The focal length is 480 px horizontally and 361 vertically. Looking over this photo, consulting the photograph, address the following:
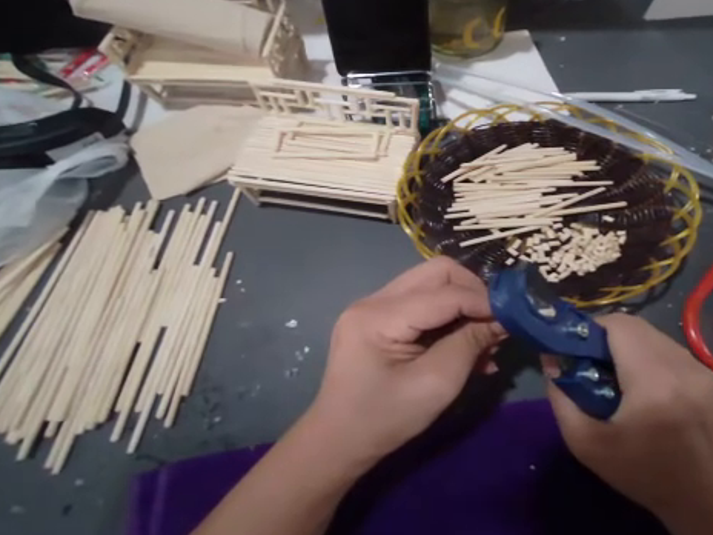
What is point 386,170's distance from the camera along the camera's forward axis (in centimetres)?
34.2

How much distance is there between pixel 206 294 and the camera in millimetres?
386

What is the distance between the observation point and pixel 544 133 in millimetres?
360

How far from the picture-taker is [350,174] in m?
0.347

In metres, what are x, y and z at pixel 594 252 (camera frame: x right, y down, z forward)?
(0.170, -0.012, 0.328)

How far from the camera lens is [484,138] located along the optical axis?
14.11 inches

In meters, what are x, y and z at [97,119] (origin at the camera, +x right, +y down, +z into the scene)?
(-0.206, -0.160, 0.417)

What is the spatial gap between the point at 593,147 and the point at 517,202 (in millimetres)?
95

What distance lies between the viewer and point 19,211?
37.7cm

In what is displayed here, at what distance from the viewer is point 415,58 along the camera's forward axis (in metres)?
0.354

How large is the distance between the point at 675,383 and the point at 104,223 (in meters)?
0.410

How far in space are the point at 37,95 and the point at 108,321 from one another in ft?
0.906

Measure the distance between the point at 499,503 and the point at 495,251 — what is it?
19.3 cm

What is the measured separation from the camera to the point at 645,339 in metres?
0.238

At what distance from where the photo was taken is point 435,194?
358 mm

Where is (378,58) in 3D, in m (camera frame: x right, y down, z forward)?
(0.015, -0.217, 0.354)

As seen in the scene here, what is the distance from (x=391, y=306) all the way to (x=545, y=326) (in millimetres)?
70
